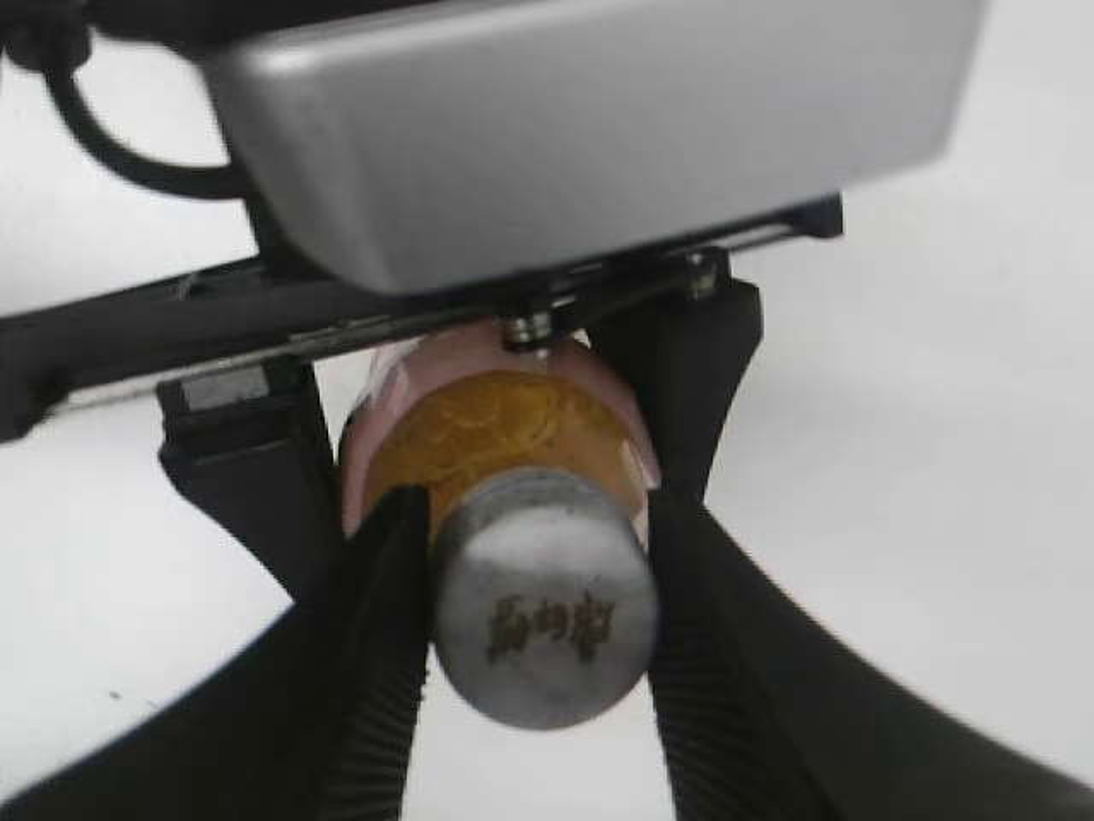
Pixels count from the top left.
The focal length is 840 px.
Query: What depth does the camera see the bottle at (mm)?
Result: 130
Query: Give me the width of the grey-white cap, please. I need it in mm.
Result: 26
Query: Need depth of the grey-white cap from the camera. I need it in mm.
Result: 99
